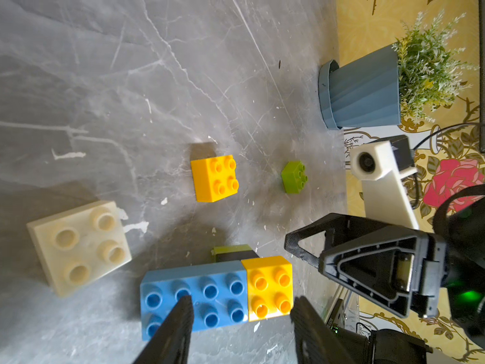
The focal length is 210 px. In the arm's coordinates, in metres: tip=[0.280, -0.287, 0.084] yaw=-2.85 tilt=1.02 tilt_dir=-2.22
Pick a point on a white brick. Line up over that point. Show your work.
White brick: pixel (80, 246)
Where the gripper would land: (172, 284)
Gap right in the image ≈ -0.043 m
Gap up in the image ≈ 0.027 m
Image right, in the arm's axes = (cos(yaw), sin(yaw)) = (cos(-2.85), sin(-2.85)) = (-0.958, -0.287)
Image up, in the arm's axes = (-sin(yaw), cos(yaw)) = (0.287, -0.958)
Move = gap right × image right + gap up × image up = -0.043 × (-0.958, -0.287) + 0.027 × (0.287, -0.958) = (0.049, -0.014) m
New position = tip + move = (0.280, -0.287) + (0.049, -0.014) = (0.329, -0.301) m
Length of the move = √(0.049² + (-0.014)²) = 0.051 m
Lined up to begin with (within 0.02 m)? 0.051 ≥ 0.02, so no
